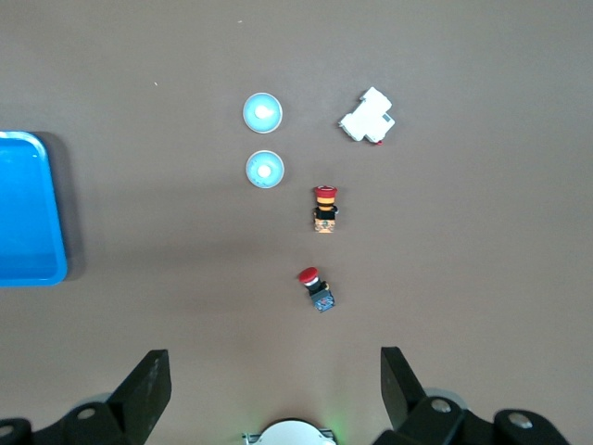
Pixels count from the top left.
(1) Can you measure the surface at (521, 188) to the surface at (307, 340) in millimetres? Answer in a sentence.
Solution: I get 484 millimetres.
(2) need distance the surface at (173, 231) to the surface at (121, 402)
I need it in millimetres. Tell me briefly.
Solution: About 553 millimetres apart.
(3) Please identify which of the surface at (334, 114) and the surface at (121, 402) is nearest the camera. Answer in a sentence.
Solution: The nearer one is the surface at (121, 402).
